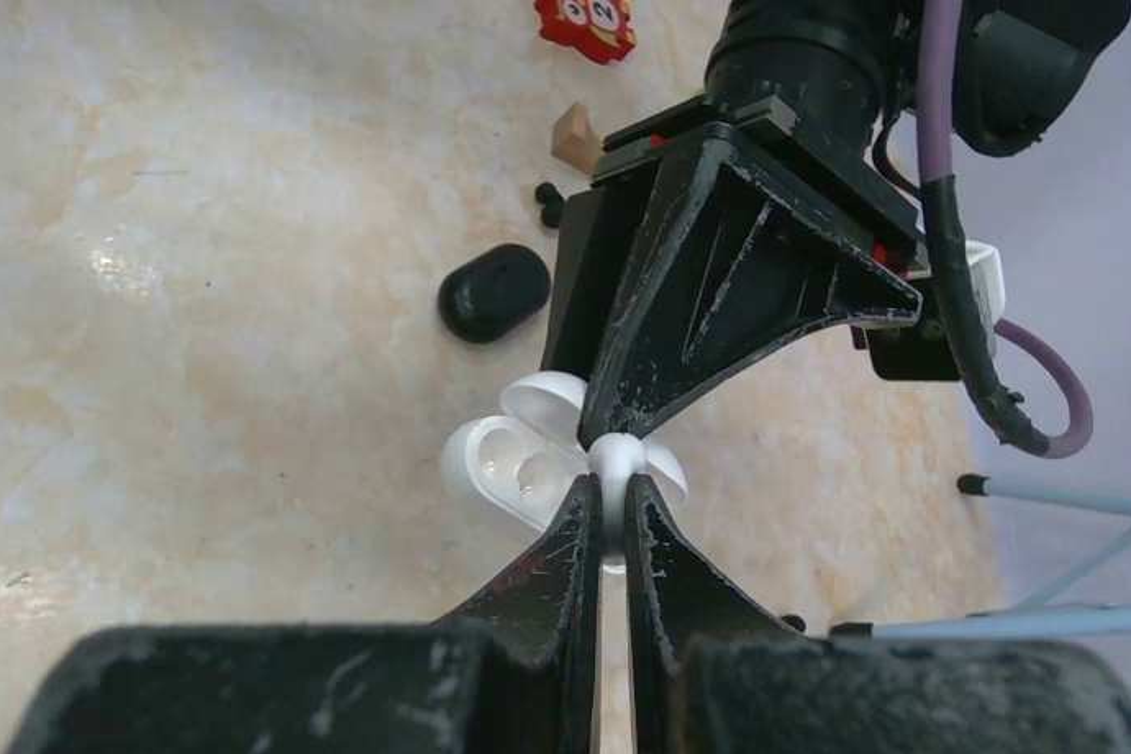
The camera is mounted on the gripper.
Find the true width of the black case. Answer in cm. A rough figure will do. Say it as you would aloud.
Answer:
four centimetres
Checking: how far is the black case from my camera right now, in cm? A rough figure will do. Say it as you would aloud.
Answer:
thirty-four centimetres
